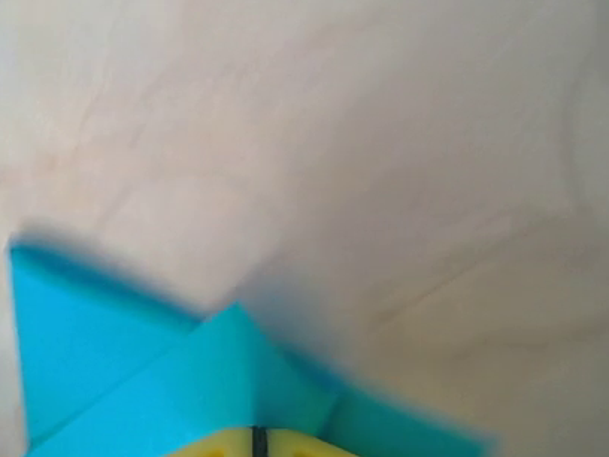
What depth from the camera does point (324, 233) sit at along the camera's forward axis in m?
0.080

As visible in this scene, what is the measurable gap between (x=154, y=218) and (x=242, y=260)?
0.019 m

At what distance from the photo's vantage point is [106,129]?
0.318 feet

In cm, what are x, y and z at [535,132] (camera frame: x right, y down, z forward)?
(2.4, -1.0, 6.4)

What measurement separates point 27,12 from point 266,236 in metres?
0.061

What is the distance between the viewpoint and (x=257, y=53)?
7.8 centimetres

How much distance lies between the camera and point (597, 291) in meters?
0.064

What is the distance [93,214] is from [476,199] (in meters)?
0.068

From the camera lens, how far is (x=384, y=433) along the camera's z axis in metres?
0.083

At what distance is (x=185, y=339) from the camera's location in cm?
9.8

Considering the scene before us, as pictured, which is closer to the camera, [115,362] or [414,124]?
[414,124]

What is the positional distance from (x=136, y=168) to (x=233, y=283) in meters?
0.026

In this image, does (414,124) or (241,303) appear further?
(241,303)

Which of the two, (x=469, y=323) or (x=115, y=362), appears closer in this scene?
(x=469, y=323)

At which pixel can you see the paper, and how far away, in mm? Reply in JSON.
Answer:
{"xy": [126, 359], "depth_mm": 109}

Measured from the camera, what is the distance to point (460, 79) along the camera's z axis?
66 millimetres

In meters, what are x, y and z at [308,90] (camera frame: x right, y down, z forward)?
(0.000, -0.018, 0.076)

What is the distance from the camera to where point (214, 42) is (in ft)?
0.268
